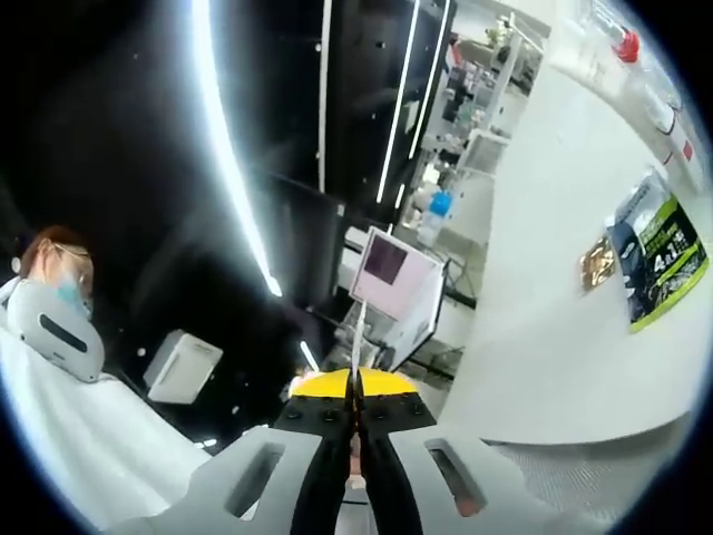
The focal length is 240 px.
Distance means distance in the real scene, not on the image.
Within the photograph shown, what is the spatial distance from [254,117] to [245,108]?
0.522ft

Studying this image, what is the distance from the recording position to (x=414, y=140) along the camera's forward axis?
4.397 m

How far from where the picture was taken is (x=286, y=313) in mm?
4008

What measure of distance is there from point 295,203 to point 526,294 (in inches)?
24.24

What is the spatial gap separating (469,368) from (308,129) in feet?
9.896

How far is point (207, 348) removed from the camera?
2.258 meters

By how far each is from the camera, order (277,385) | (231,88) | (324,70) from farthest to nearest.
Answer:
(277,385) > (324,70) > (231,88)

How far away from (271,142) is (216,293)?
1.875m

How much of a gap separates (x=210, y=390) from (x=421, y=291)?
3736 mm

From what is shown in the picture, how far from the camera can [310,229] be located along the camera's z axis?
68.8cm

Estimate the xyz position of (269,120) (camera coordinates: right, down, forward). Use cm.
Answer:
(-89.0, -154.9, 202.9)

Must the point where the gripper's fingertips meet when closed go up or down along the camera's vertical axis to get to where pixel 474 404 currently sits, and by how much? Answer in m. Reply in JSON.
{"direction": "down", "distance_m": 0.194}

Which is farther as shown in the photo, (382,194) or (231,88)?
(382,194)

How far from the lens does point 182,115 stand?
1.218m

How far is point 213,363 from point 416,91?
5822mm

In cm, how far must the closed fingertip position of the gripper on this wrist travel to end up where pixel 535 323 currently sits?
31.8

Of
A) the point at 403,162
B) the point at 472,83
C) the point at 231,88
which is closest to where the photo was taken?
the point at 231,88

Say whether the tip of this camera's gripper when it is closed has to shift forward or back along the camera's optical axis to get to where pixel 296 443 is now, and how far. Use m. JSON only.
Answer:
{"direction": "back", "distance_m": 0.076}

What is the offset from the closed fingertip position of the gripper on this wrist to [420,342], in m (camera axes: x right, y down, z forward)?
(0.149, 0.124, 0.402)

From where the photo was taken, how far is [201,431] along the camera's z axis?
9.114ft

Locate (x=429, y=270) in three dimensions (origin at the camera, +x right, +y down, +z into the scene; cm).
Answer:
(23.0, 0.8, 69.1)

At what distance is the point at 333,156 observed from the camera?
3.326 m

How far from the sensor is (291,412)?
0.068 m

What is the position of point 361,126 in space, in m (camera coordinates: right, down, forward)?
(0.135, -2.369, 3.460)

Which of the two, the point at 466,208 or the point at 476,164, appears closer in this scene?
the point at 476,164

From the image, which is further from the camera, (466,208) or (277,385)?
(277,385)

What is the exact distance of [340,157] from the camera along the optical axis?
3473 millimetres
